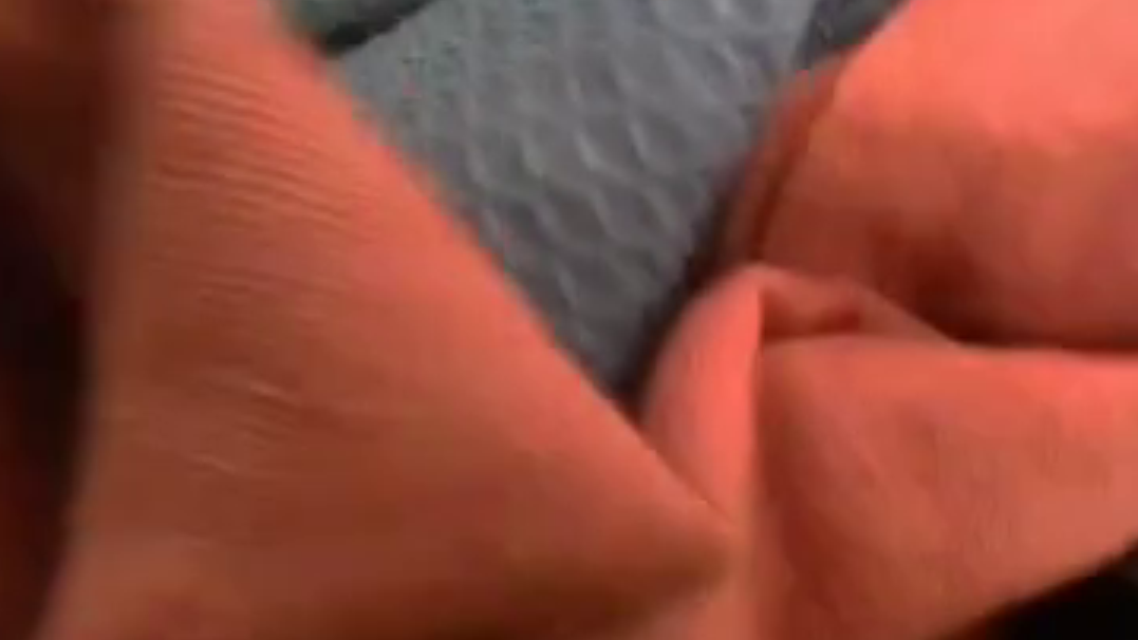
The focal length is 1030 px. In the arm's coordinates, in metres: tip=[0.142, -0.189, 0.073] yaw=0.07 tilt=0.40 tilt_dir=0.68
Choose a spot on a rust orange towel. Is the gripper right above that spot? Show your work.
Rust orange towel: pixel (965, 426)
Going straight down, the gripper lands at: (818, 540)
Gap right in the picture ≈ -0.010 m, after correcting for the viewing angle (in raw pixels, the point is right of the landing spot)
Gap up in the picture ≈ 0.021 m
Picture right, in the arm's axes = (cos(yaw), sin(yaw)) = (cos(0.07), sin(0.07)) = (0.998, 0.070)
Picture up, in the arm's axes = (-sin(yaw), cos(yaw)) = (-0.070, 0.998)
Move = gap right · picture right + gap up · picture up = -0.010 · (0.998, 0.070) + 0.021 · (-0.070, 0.998) = (-0.011, 0.020) m
Goal = tip + move = (0.142, -0.189) + (-0.011, 0.020) = (0.131, -0.169) m
Length of the move = √((-0.011)² + 0.020²) = 0.023 m
Lined up (within 0.02 m)? 0.023 ≥ 0.02, so no
